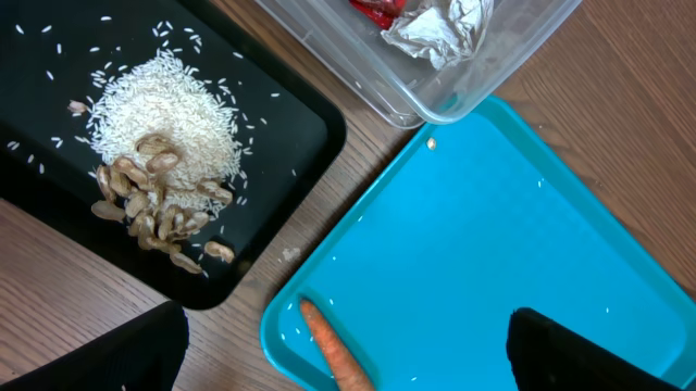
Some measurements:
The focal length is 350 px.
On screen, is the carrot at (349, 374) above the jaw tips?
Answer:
no
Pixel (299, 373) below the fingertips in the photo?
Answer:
yes
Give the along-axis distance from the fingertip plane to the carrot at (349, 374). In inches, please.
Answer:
5.3 in
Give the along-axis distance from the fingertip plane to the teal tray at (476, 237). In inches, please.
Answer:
8.1 in
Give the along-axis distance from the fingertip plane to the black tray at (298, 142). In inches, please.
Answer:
8.2 in
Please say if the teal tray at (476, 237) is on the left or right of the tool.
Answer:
right
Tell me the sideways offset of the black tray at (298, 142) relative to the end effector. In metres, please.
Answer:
left 0.041 m
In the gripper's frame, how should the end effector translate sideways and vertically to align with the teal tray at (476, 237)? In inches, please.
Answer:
right 4.7 in, down 4.1 in
